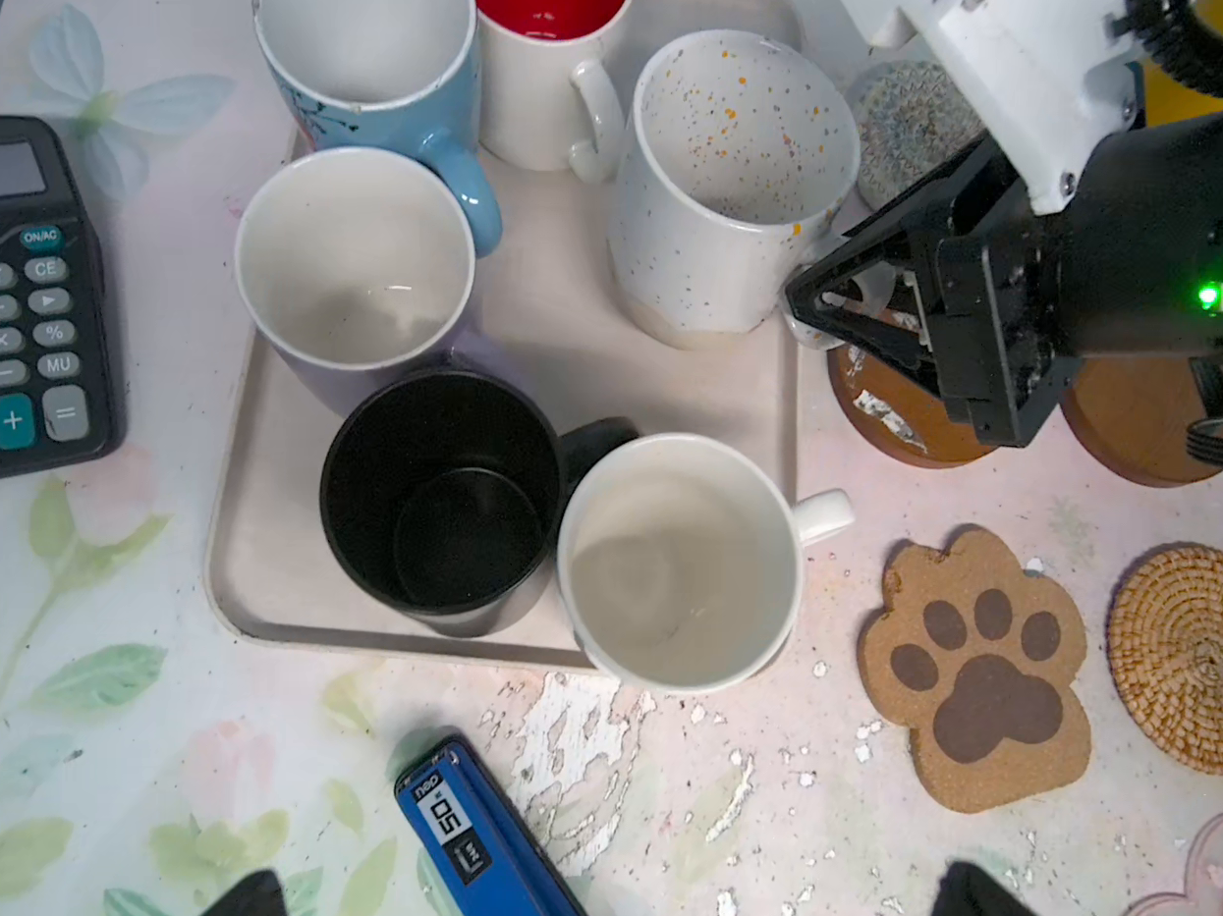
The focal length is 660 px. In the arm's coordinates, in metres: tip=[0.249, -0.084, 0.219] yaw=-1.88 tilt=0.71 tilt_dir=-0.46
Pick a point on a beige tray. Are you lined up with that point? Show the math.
Beige tray: pixel (566, 320)
Going straight down, the gripper lands at: (540, 751)
Offset right in the picture ~ 0.009 m
Offset up in the picture ~ 0.199 m
Picture right, in the arm's axes = (cos(yaw), sin(yaw)) = (cos(-1.88), sin(-1.88)) = (-0.304, -0.953)
Picture up, in the arm's axes = (-sin(yaw), cos(yaw)) = (0.953, -0.304)
Move = offset right * picture right + offset up * picture up = 0.009 * (-0.304, -0.953) + 0.199 * (0.953, -0.304) = (0.187, -0.069) m
New position = tip + move = (0.249, -0.084) + (0.187, -0.069) = (0.436, -0.153) m
Distance to move = sqrt(0.187**2 + (-0.069)**2) = 0.199 m
Lined up (within 0.02 m)? 0.199 >= 0.02, so no
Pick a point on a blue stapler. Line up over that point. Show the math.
Blue stapler: pixel (505, 880)
Going straight down, the gripper lands at: (540, 751)
Offset right in the picture ~ -0.014 m
Offset up in the picture ~ -0.038 m
Picture right, in the arm's axes = (cos(yaw), sin(yaw)) = (cos(-1.88), sin(-1.88)) = (-0.304, -0.953)
Picture up, in the arm's axes = (-sin(yaw), cos(yaw)) = (0.953, -0.304)
Move = offset right * picture right + offset up * picture up = -0.014 * (-0.304, -0.953) + (-0.038) * (0.953, -0.304) = (-0.032, 0.025) m
New position = tip + move = (0.249, -0.084) + (-0.032, 0.025) = (0.217, -0.059) m
Distance to move = sqrt((-0.032)**2 + 0.025**2) = 0.041 m
Lined up already (within 0.02 m)? 0.041 >= 0.02, so no
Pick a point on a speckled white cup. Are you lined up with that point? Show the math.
Speckled white cup: pixel (731, 188)
Going straight down, the gripper lands at: (540, 751)
Offset right in the picture ~ 0.077 m
Offset up in the picture ~ 0.228 m
Picture right, in the arm's axes = (cos(yaw), sin(yaw)) = (cos(-1.88), sin(-1.88)) = (-0.304, -0.953)
Picture up, in the arm's axes = (-sin(yaw), cos(yaw)) = (0.953, -0.304)
Move = offset right * picture right + offset up * picture up = 0.077 * (-0.304, -0.953) + 0.228 * (0.953, -0.304) = (0.194, -0.143) m
New position = tip + move = (0.249, -0.084) + (0.194, -0.143) = (0.443, -0.227) m
Distance to move = sqrt(0.194**2 + (-0.143)**2) = 0.241 m
Lined up (within 0.02 m)? 0.241 >= 0.02, so no
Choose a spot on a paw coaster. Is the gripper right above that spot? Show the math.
Paw coaster: pixel (973, 667)
Going straight down, the gripper lands at: (540, 751)
Offset right in the picture ~ 0.211 m
Offset up in the picture ~ 0.034 m
Picture right, in the arm's axes = (cos(yaw), sin(yaw)) = (cos(-1.88), sin(-1.88)) = (-0.304, -0.953)
Picture up, in the arm's axes = (-sin(yaw), cos(yaw)) = (0.953, -0.304)
Move = offset right * picture right + offset up * picture up = 0.211 * (-0.304, -0.953) + 0.034 * (0.953, -0.304) = (-0.032, -0.211) m
New position = tip + move = (0.249, -0.084) + (-0.032, -0.211) = (0.217, -0.295) m
Distance to move = sqrt((-0.032)**2 + (-0.211)**2) = 0.213 m
Lined up (within 0.02 m)? 0.213 >= 0.02, so no
